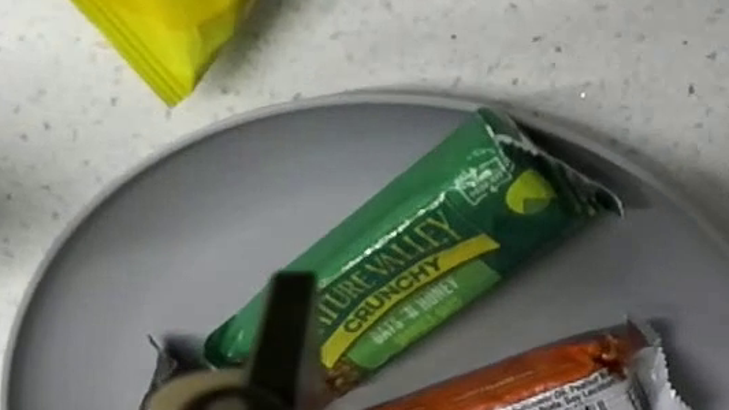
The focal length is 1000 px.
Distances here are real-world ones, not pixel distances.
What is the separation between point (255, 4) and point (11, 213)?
109 millimetres

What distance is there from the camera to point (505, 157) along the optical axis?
25.9 centimetres

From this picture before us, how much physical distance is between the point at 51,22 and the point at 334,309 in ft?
0.39

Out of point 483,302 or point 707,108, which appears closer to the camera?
point 707,108

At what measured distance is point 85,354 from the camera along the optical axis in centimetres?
33.6

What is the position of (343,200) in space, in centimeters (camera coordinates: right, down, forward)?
(-0.6, -0.2, 30.4)

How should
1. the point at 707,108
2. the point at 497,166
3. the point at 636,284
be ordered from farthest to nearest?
1. the point at 636,284
2. the point at 707,108
3. the point at 497,166

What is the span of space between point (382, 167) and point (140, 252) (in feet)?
0.27

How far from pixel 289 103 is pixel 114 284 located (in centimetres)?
9.1

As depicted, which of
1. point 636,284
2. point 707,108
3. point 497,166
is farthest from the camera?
point 636,284

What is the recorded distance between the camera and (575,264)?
0.30m

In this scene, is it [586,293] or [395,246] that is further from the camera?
[586,293]

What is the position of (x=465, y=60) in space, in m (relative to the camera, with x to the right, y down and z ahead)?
(0.029, -0.042, 0.286)

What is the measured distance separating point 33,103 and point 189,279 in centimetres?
7.2

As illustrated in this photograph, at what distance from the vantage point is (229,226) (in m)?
0.31

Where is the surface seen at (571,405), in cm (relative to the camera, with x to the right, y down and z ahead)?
(6.2, 6.0, 29.6)

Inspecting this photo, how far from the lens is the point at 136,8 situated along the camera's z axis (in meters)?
0.27

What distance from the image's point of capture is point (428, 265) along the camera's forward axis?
0.28m

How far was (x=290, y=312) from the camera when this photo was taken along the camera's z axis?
142 millimetres

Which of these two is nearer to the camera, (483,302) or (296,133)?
(296,133)

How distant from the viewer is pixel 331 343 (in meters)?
0.29

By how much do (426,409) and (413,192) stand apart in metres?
0.08

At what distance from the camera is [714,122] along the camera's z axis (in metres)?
0.28
